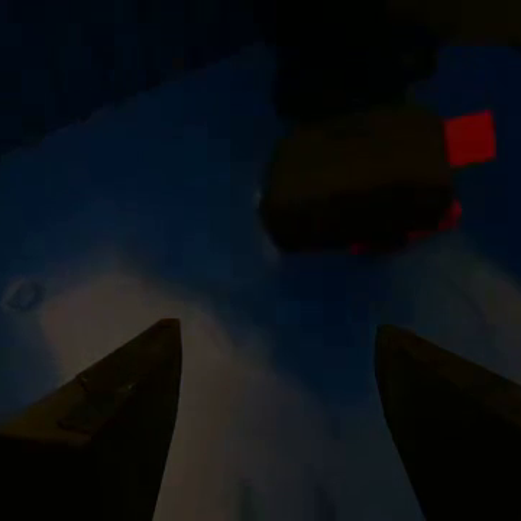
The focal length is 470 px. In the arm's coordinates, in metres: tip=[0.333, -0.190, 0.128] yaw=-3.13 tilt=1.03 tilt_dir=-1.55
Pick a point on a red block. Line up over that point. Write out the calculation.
Red block: pixel (469, 129)
Where the gripper would land: (259, 475)
Gap right in the picture ≈ 0.134 m
Gap up in the picture ≈ 0.188 m
Picture right, in the arm's axes = (cos(yaw), sin(yaw)) = (cos(-3.13), sin(-3.13)) = (-1.000, -0.012)
Picture up, in the arm's axes = (-sin(yaw), cos(yaw)) = (0.012, -1.000)
Move = gap right · picture right + gap up · picture up = 0.134 · (-1.000, -0.012) + 0.188 · (0.012, -1.000) = (-0.132, -0.190) m
New position = tip + move = (0.333, -0.190) + (-0.132, -0.190) = (0.201, -0.380) m
Distance to move = √((-0.132)² + (-0.190)²) = 0.231 m
Lined up to begin with (within 0.02 m)? 0.231 ≥ 0.02, so no
